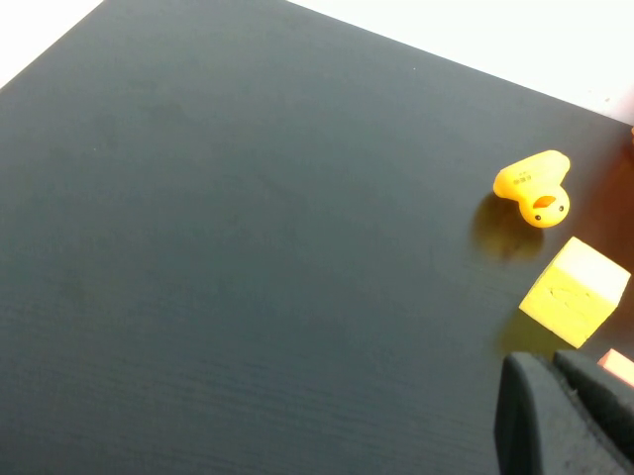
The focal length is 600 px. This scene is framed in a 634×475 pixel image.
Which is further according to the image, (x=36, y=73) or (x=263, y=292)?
(x=36, y=73)

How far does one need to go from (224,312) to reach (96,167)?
0.371 feet

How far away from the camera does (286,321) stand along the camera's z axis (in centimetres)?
27.8

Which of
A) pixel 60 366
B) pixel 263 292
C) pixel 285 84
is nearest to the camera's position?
pixel 60 366

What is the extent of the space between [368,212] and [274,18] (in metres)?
0.25

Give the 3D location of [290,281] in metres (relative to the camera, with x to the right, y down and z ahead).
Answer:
(-0.011, 0.018, 0.297)

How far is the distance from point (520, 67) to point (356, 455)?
1.486 feet

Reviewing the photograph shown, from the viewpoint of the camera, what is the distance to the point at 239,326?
0.878 feet

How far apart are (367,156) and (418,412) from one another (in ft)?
0.64

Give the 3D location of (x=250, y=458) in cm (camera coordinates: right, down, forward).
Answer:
(-2.3, 8.0, 22.5)

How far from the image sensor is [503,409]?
0.358 ft

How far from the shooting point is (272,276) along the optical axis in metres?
0.30

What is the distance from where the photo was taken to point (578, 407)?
8.9 centimetres

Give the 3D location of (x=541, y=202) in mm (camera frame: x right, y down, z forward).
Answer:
(144, -28, 380)

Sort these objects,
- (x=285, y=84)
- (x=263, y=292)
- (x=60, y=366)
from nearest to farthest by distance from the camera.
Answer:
1. (x=60, y=366)
2. (x=263, y=292)
3. (x=285, y=84)

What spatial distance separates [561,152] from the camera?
49.8 centimetres

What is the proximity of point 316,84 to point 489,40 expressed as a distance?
19.9cm

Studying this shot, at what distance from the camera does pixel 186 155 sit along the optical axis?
0.35 m

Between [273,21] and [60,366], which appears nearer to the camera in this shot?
[60,366]

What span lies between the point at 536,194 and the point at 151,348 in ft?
0.85

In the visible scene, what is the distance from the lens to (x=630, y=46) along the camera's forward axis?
54.6cm

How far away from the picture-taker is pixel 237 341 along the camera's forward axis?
0.26 meters

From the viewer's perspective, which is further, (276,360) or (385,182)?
(385,182)
